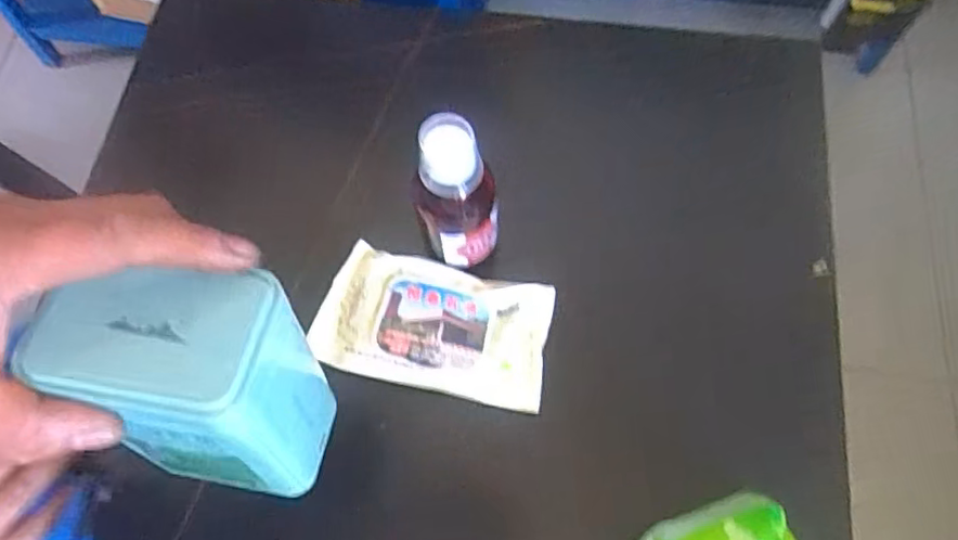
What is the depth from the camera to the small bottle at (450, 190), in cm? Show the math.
Opposite edges: (443, 112), (464, 268)
Physical size across the view ≈ 10.3 cm
Size in the image = √((464 - 443)² + (268 - 112)²) = 157 px
Focal length ≈ 640 px
Distance = focal length × physical size / size in the image = 640 × 10.3 / 157 = 42.0 cm
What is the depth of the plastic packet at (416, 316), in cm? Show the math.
Opposite edges: (317, 310), (543, 364)
Physical size across the view ≈ 16.5 cm
Size in the image = √((543 - 317)² + (364 - 310)²) = 232 px
Distance = focal length × physical size / size in the image = 640 × 16.5 / 232 = 45.5 cm
